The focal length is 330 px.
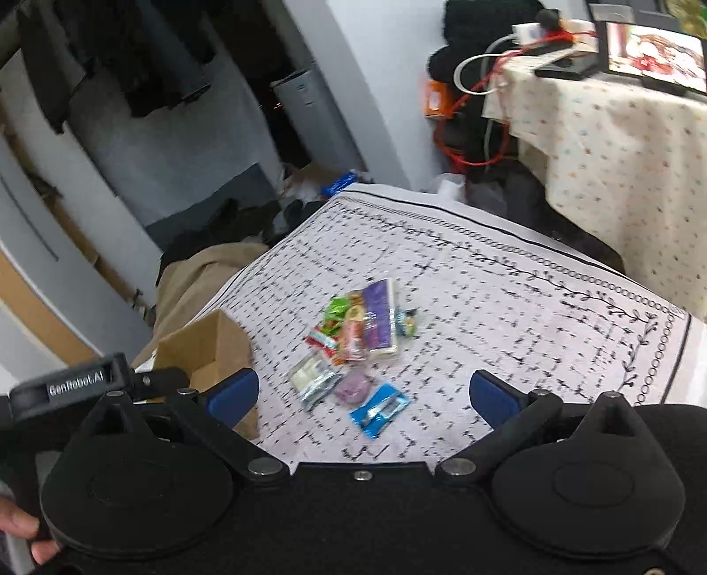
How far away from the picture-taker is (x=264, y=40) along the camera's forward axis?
5.609 ft

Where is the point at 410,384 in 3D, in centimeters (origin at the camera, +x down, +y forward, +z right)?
(11.6, 39.8, 5.9)

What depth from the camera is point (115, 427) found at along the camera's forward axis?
66 millimetres

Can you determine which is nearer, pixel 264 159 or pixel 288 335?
pixel 288 335

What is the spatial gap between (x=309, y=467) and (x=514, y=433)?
0.047 metres

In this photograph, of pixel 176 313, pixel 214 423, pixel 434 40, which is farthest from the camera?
pixel 434 40

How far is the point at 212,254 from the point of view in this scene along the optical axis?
1094 millimetres

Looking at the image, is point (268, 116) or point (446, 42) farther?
point (268, 116)

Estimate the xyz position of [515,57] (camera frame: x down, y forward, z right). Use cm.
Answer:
(-39.7, 41.3, 25.9)

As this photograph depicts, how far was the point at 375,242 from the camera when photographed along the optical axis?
24.80 inches

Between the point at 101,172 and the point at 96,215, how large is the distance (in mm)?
271

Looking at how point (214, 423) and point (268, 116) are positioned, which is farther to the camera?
point (268, 116)

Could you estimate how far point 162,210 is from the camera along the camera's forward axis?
1.782 metres

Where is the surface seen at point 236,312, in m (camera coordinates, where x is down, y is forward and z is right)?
(0.045, 0.660, -0.268)

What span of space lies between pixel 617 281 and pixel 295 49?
2.337 m

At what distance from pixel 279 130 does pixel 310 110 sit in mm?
646

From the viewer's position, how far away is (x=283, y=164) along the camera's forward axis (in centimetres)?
214.3

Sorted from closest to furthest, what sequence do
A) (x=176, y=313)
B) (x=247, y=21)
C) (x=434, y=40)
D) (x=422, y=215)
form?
(x=422, y=215), (x=176, y=313), (x=434, y=40), (x=247, y=21)

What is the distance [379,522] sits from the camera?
0.043m

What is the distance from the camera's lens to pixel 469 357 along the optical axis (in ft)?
1.267

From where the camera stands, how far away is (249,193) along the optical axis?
2032 millimetres

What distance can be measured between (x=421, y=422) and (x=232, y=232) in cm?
158.1

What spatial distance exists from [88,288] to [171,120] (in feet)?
3.707
